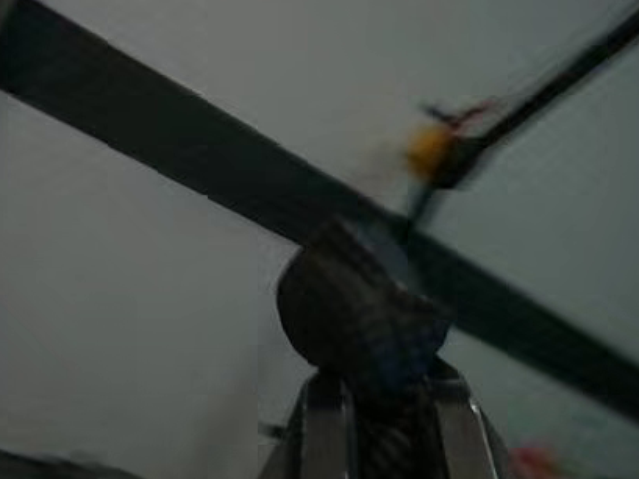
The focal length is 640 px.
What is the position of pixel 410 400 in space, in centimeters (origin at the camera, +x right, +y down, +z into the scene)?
(1.3, 2.2, 8.6)

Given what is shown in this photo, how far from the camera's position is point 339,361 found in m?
0.09

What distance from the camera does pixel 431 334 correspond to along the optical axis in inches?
3.43

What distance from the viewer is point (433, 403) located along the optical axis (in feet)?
0.27

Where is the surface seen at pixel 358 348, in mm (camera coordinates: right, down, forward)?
(5, 15, 85)

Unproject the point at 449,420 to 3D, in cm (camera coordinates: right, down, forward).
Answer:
(1.6, 2.3, 7.9)

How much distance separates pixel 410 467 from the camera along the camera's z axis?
83 millimetres

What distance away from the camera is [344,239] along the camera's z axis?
0.09 m

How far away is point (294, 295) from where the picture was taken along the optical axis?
96mm

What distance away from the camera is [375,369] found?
8.4 cm

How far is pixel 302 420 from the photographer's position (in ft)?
0.26

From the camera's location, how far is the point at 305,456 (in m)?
0.07
